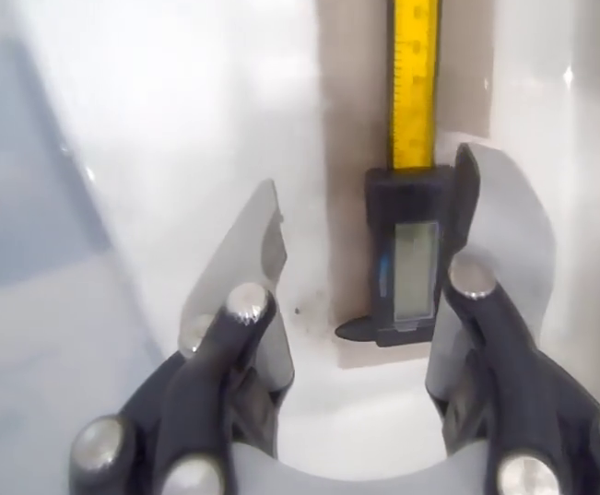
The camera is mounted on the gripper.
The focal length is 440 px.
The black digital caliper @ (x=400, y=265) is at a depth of 15.8 cm.
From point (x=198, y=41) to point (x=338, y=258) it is 8.9 cm.
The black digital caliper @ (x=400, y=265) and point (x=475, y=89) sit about 6.7 cm from each other.
